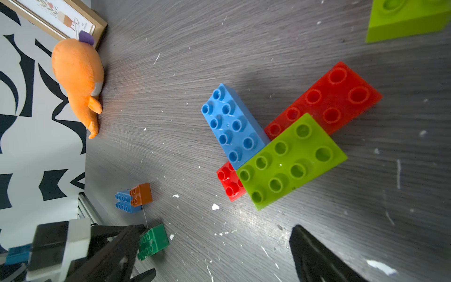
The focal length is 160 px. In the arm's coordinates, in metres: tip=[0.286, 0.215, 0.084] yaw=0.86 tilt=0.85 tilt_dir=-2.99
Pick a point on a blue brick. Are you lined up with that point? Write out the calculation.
Blue brick: at (242, 137)
Going straight down, the gripper lands at: (268, 202)
Error right in the picture: about -0.002 m
Error up in the picture: about 0.055 m
Picture right, in the arm's axes = (cos(yaw), sin(yaw)) = (cos(0.86), sin(0.86)) = (0.652, 0.758)
Picture up, in the arm's axes = (-sin(yaw), cos(yaw)) = (-0.758, 0.652)
Move = error right * picture right + error up * picture up = -0.002 * (0.652, 0.758) + 0.055 * (-0.758, 0.652) = (-0.043, 0.034) m
Goal = tip + move = (0.286, 0.215) + (-0.043, 0.034) = (0.243, 0.249) m
Distance to move = sqrt((-0.043)^2 + 0.034^2) = 0.055 m
Lined up (within 0.02 m)? 0.055 >= 0.02, so no
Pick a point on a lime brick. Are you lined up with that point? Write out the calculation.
Lime brick: at (303, 153)
Going straight down, the gripper lands at: (268, 202)
Error right in the picture: about 0.041 m
Error up in the picture: about 0.044 m
Picture right, in the arm's axes = (cos(yaw), sin(yaw)) = (cos(0.86), sin(0.86)) = (0.652, 0.758)
Picture up, in the arm's axes = (-sin(yaw), cos(yaw)) = (-0.758, 0.652)
Move = error right * picture right + error up * picture up = 0.041 * (0.652, 0.758) + 0.044 * (-0.758, 0.652) = (-0.007, 0.060) m
Goal = tip + move = (0.286, 0.215) + (-0.007, 0.060) = (0.279, 0.275) m
Distance to move = sqrt((-0.007)^2 + 0.060^2) = 0.060 m
Lined up (within 0.02 m)? 0.060 >= 0.02, so no
